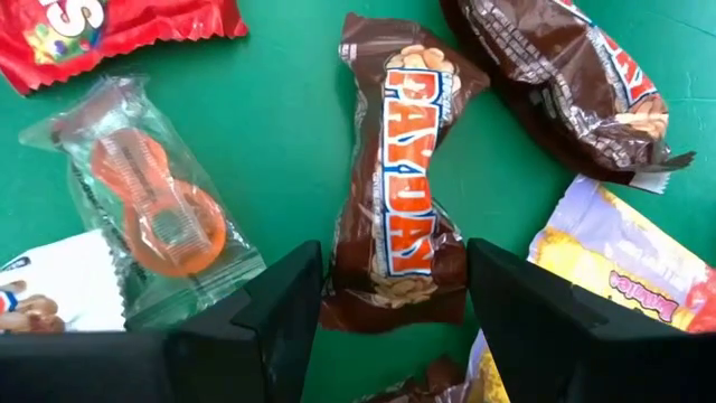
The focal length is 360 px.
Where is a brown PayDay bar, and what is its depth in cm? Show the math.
Pixel: (396, 287)
Edges: (396, 326), (416, 25)
Size in the image = √((416 − 396)² + (326 − 25)²) = 302 px
Physical size ≈ 8.5 cm
Distance from the camera = focal length × physical size ÷ size in the image = 360 × 8.5 ÷ 302 = 10.1 cm
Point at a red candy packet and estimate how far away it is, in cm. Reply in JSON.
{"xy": [60, 34], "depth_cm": 10.3}
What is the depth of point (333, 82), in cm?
11.5
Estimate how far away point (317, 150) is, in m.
0.11
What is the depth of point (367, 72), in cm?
9.7
